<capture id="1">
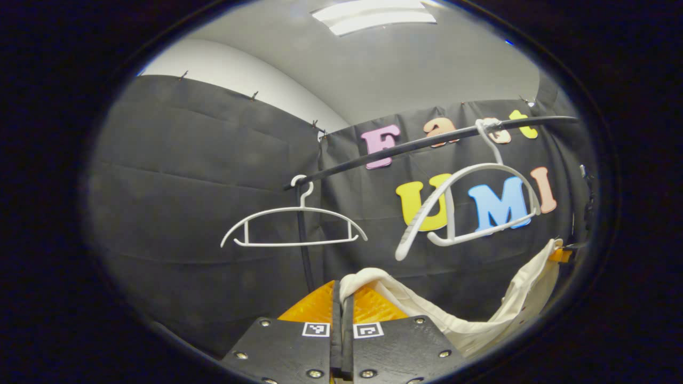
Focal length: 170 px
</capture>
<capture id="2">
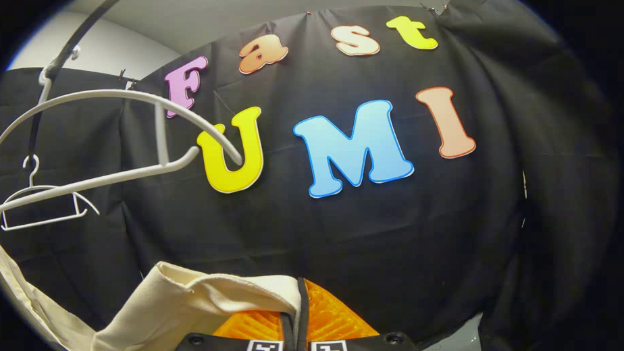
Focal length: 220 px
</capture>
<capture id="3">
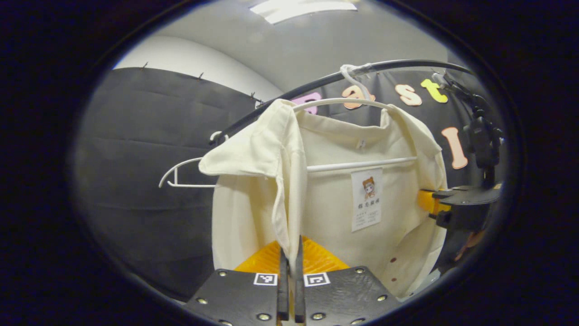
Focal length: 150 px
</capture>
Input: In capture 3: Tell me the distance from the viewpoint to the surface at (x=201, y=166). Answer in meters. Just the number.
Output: 0.128
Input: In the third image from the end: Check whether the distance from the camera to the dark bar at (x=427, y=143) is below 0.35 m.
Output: yes
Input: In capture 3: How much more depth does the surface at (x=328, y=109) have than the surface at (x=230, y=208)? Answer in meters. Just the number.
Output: 0.849
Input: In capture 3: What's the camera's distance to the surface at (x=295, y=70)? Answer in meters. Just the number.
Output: 1.848
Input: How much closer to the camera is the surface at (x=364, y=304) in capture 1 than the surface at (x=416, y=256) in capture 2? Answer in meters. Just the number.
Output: 0.563
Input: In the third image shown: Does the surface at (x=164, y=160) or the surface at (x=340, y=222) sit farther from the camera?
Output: surface at (x=164, y=160)
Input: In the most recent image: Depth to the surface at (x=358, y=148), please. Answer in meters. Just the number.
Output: 0.175
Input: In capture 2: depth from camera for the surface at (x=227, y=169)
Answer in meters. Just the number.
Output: 0.732
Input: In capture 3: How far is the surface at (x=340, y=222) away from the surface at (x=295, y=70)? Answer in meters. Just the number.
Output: 2.470
